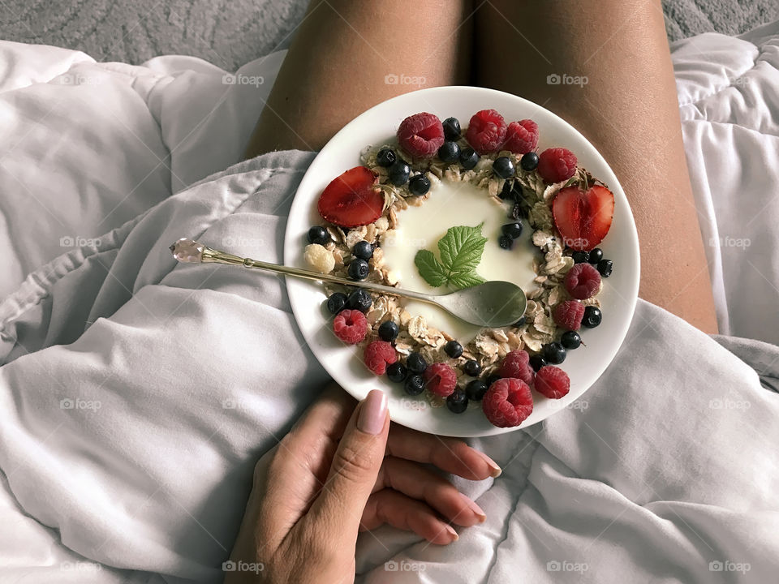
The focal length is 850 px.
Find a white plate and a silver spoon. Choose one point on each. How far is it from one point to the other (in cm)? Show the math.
White plate: at (381, 133), depth ≈ 41.3 cm
Silver spoon: at (455, 303), depth ≈ 39.8 cm
Offset in the image plane ≈ 9.0 cm
Depth offset = 41.3 − 39.8 = 1.5 cm
Straight-line distance = √(offset in the image plane² + depth offset²) = √(9.0² + 1.5²) = 9.1 cm
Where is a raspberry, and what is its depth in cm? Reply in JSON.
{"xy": [507, 402], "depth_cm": 38.0}
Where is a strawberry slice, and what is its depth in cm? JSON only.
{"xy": [352, 199], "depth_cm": 40.5}
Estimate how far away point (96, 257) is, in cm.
44.9
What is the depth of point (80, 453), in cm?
38.0
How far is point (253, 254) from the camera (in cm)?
39.6
